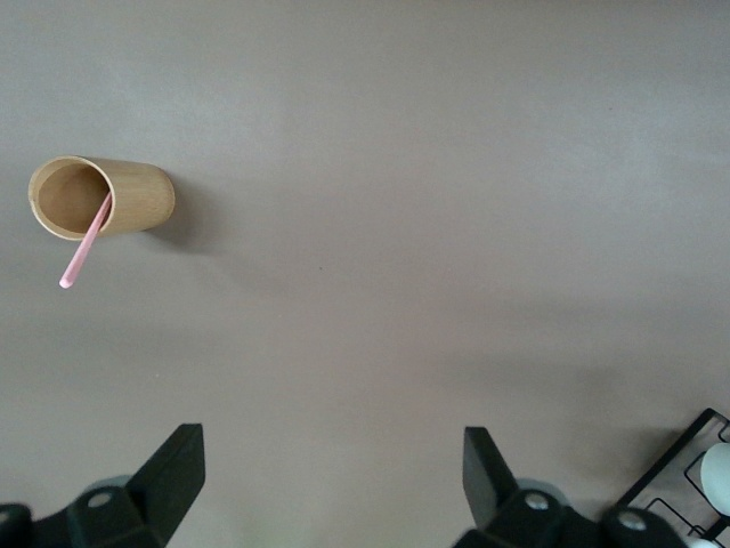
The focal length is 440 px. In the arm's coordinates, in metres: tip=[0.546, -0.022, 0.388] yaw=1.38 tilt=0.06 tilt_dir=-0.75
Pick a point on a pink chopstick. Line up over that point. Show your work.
Pink chopstick: at (74, 267)
Going straight down, the gripper lands at: (365, 271)
Error right in the image ≈ -0.237 m
Error up in the image ≈ 0.035 m
Image right, in the arm's axes = (cos(yaw), sin(yaw)) = (cos(1.38), sin(1.38)) = (0.190, 0.982)
Image up, in the arm's axes = (-sin(yaw), cos(yaw)) = (-0.982, 0.190)
Move = error right × image right + error up × image up = -0.237 × (0.190, 0.982) + 0.035 × (-0.982, 0.190) = (-0.079, -0.226) m
New position = tip + move = (0.546, -0.022) + (-0.079, -0.226) = (0.467, -0.248) m
Length of the move = √((-0.079)² + (-0.226)²) = 0.239 m
Lined up already (within 0.02 m)? 0.239 ≥ 0.02, so no
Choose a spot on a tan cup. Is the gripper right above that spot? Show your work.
Tan cup: at (70, 187)
Going straight down, the gripper lands at: (365, 271)
Error right in the image ≈ -0.304 m
Error up in the image ≈ 0.103 m
Image right, in the arm's axes = (cos(yaw), sin(yaw)) = (cos(1.38), sin(1.38)) = (0.190, 0.982)
Image up, in the arm's axes = (-sin(yaw), cos(yaw)) = (-0.982, 0.190)
Move = error right × image right + error up × image up = -0.304 × (0.190, 0.982) + 0.103 × (-0.982, 0.190) = (-0.159, -0.279) m
New position = tip + move = (0.546, -0.022) + (-0.159, -0.279) = (0.387, -0.301) m
Length of the move = √((-0.159)² + (-0.279)²) = 0.321 m
Lined up (within 0.02 m)? 0.321 ≥ 0.02, so no
